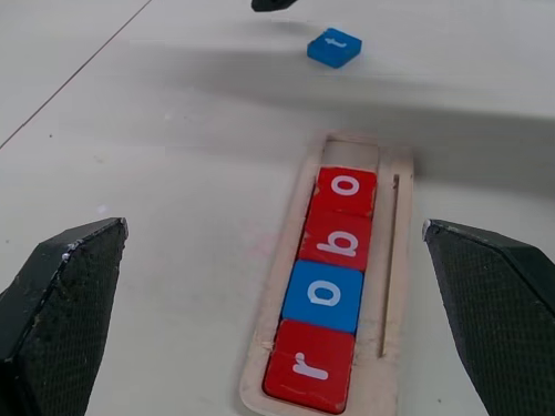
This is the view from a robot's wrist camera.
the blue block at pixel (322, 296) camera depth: 18 centimeters
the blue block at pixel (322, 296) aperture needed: 3 centimeters
